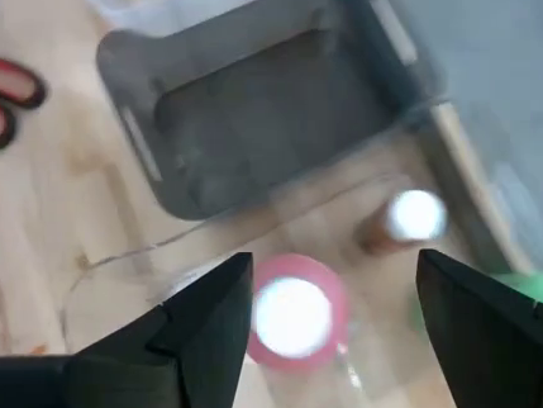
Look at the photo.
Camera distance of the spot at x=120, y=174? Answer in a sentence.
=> The spot at x=120, y=174 is at a depth of 34.3 centimetres.
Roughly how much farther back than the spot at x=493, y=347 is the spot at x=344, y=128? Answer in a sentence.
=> The offset in depth of the spot at x=344, y=128 relative to the spot at x=493, y=347 is 27.3 centimetres.
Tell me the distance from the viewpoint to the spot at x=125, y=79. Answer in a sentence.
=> The distance between the camera and the spot at x=125, y=79 comes out to 29.5 centimetres.
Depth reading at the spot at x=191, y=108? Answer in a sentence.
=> In this image, the depth of the spot at x=191, y=108 is roughly 34.7 centimetres.
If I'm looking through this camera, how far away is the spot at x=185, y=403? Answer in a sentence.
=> The distance between the camera and the spot at x=185, y=403 comes out to 6.0 centimetres.
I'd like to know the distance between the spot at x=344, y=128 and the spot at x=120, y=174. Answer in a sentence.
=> Measured point to point, the spot at x=344, y=128 and the spot at x=120, y=174 are 18.7 centimetres apart.
